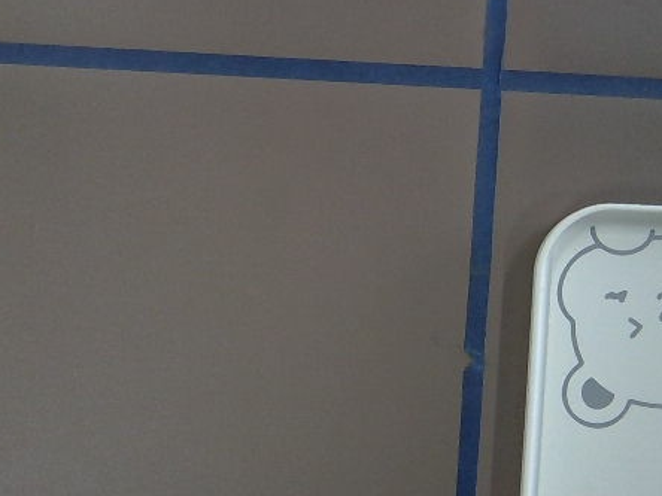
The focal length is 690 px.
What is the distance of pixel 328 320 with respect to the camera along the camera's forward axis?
338 mm

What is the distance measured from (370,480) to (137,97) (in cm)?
21.8

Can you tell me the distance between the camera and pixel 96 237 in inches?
13.13

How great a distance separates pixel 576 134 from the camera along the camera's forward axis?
13.13 inches

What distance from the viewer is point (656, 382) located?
341 millimetres

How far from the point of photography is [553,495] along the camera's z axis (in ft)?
1.126

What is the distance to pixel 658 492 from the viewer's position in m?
0.344

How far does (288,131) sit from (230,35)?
5.3 centimetres

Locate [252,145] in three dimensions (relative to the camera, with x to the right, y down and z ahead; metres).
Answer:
(-0.037, -0.049, 0.332)

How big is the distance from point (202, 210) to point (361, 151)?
0.269ft

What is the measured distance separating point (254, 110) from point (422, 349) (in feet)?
0.464

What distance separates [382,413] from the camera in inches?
13.46

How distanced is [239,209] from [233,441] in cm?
11.4

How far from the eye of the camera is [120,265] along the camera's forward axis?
0.335 metres

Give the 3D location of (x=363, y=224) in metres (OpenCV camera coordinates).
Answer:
(0.016, -0.012, 0.335)

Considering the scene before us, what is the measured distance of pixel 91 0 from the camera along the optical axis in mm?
326

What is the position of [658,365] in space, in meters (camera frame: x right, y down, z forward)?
(0.161, 0.058, 0.340)

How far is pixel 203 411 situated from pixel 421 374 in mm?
108
